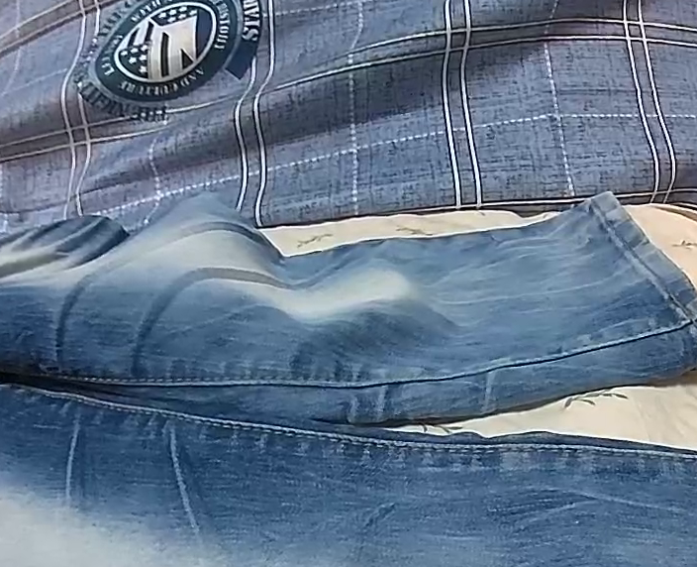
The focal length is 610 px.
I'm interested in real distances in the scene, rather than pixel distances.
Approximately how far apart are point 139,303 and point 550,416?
175 millimetres

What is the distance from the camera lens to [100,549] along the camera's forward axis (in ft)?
0.597

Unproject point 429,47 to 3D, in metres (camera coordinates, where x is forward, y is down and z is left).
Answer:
(0.421, -0.175, -0.055)

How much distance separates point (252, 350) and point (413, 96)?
273 millimetres

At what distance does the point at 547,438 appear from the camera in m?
0.203

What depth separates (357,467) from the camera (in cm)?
20.6

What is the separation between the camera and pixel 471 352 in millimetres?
259

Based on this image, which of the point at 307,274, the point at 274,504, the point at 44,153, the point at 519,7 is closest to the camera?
the point at 274,504

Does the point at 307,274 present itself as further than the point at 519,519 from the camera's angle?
Yes

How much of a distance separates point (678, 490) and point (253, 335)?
171 mm

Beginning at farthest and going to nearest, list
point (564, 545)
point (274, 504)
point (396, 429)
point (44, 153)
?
point (44, 153), point (396, 429), point (274, 504), point (564, 545)

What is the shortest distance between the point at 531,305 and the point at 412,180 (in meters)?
0.168

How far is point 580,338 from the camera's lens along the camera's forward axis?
247 millimetres

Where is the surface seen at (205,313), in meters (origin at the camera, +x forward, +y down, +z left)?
(0.248, 0.011, 0.059)

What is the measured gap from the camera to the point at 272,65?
45.3 centimetres

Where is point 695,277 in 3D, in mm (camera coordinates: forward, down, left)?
(315, -13, -200)

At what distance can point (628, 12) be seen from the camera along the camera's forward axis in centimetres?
42.5

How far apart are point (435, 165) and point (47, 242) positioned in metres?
0.263

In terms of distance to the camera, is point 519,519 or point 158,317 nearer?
point 519,519

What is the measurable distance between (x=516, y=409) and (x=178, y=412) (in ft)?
0.448

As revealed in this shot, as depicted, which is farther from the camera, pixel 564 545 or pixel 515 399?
pixel 515 399

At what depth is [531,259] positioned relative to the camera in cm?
32.9

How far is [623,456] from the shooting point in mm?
189
